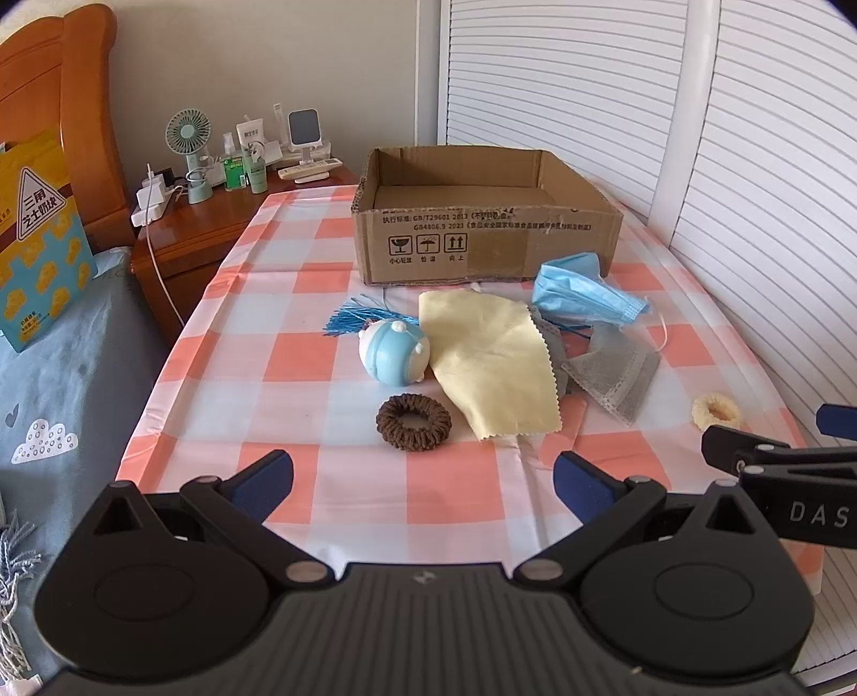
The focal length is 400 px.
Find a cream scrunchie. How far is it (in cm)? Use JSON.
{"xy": [712, 409], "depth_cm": 24.7}
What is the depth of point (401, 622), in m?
0.046
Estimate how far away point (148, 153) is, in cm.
71.3
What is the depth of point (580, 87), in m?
0.545
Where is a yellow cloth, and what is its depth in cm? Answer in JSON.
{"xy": [489, 351], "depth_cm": 26.9}
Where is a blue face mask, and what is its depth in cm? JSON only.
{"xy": [569, 290], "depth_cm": 29.2}
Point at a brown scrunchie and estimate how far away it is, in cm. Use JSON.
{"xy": [394, 431], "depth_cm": 23.5}
